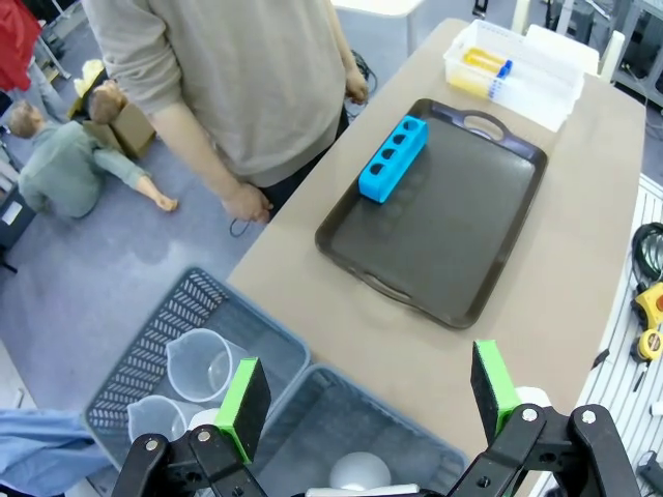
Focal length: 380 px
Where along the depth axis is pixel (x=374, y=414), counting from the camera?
19.9 inches.
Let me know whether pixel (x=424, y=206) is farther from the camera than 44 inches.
no
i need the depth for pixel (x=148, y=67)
18.6 inches from the camera.
